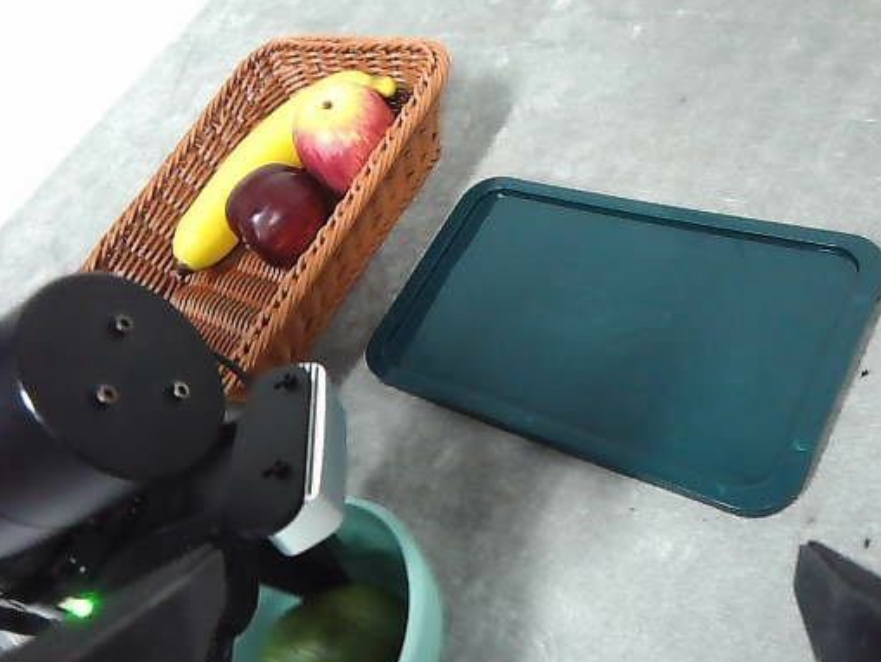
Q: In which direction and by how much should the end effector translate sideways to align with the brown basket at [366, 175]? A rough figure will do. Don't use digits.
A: Eighty-eight millimetres left
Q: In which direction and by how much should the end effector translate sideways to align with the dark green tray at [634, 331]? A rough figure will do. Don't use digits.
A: Sixty-nine millimetres right
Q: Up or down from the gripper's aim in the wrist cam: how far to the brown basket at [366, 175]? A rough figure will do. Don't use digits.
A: Sixteen millimetres up
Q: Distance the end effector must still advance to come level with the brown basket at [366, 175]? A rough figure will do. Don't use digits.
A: Three hundred eighty-nine millimetres
